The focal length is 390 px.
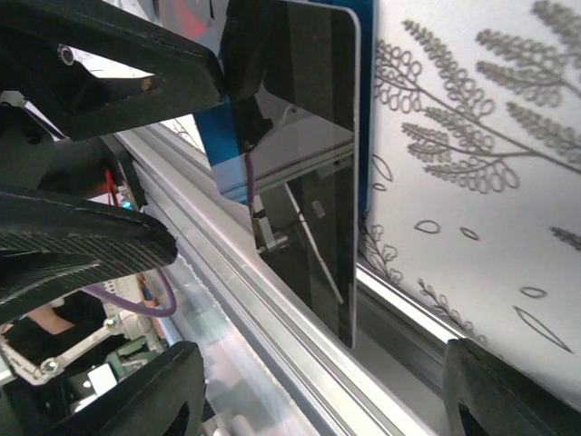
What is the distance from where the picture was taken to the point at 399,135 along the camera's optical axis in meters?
0.07

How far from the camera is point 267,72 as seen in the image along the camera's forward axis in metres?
0.09

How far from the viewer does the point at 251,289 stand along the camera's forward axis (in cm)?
17.6

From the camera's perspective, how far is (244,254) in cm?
16.5

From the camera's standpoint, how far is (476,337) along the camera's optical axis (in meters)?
0.07

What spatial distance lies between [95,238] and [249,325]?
138 millimetres

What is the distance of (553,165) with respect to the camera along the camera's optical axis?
1.78 inches

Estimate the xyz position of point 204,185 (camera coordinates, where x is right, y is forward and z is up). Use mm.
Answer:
(-47, 220, 18)

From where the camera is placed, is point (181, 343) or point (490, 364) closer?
point (490, 364)

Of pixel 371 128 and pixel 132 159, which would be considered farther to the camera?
pixel 132 159

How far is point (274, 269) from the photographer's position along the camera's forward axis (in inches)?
5.45

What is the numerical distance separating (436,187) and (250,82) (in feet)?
0.19

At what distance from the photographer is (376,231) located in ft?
0.27

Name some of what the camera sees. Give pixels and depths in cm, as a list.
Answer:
- aluminium rail (233, 272): 18.9 cm

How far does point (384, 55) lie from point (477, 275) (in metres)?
0.04

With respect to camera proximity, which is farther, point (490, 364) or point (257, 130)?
point (257, 130)

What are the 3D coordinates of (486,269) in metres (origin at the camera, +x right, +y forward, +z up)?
(0.032, 0.060, -0.008)

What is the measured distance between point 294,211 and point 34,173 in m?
0.10
